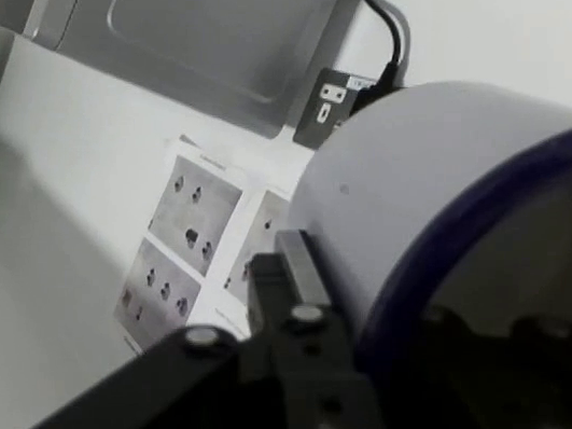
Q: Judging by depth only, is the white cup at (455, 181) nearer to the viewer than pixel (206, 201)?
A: Yes.
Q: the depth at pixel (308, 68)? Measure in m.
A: 0.728 m.
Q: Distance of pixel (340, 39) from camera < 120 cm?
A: Yes.
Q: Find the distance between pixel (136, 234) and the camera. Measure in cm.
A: 91.5 cm.
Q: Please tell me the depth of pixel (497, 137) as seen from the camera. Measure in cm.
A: 13.4 cm.
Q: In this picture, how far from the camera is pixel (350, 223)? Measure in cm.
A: 15.1 cm.
